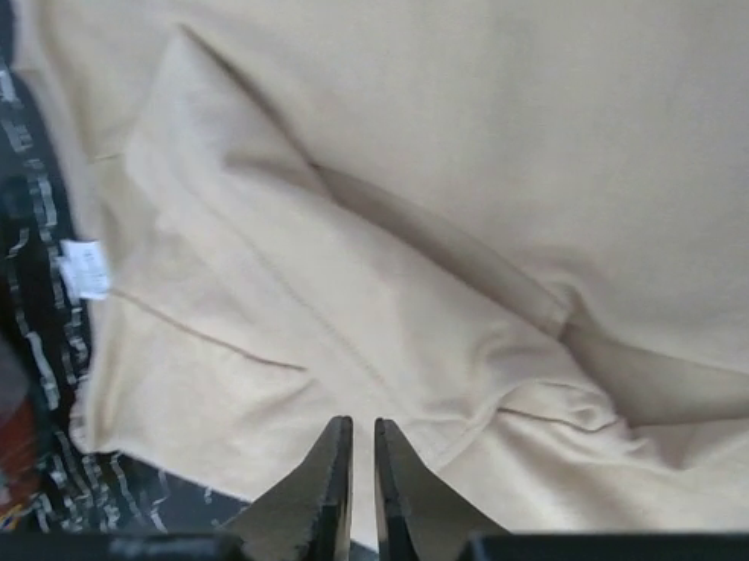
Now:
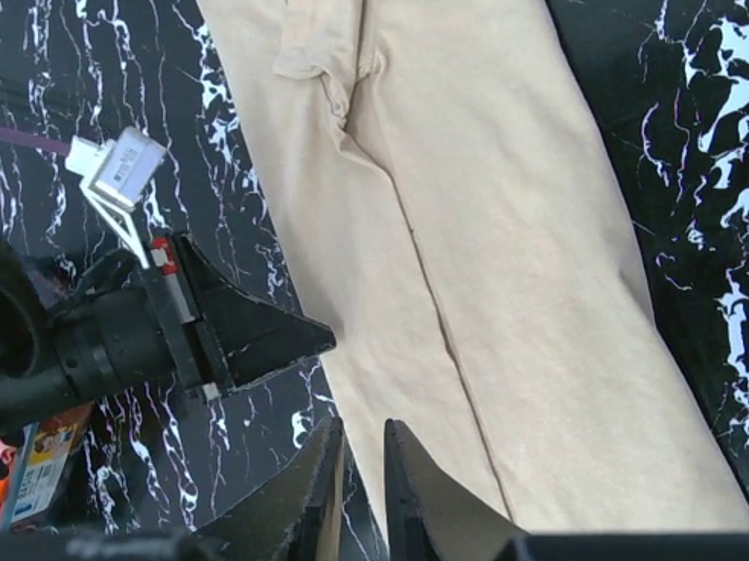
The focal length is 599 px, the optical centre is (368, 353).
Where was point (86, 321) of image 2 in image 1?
moved
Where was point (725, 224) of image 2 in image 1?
out of view
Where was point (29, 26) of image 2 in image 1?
out of view
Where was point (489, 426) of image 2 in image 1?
out of view
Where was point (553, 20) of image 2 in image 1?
out of view
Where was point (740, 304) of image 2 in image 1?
out of view
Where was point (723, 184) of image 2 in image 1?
out of view
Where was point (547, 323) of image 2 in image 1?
out of view
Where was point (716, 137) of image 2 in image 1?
out of view
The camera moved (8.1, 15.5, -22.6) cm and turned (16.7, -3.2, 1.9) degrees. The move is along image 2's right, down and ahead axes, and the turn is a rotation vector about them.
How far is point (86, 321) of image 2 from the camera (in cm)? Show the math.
Match in image 1: it moved, so can't triangulate
Estimated depth ≈ 32.8 cm
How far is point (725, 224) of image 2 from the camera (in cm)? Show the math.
Match in image 1: out of view, so can't triangulate
Estimated depth ≈ 27.9 cm
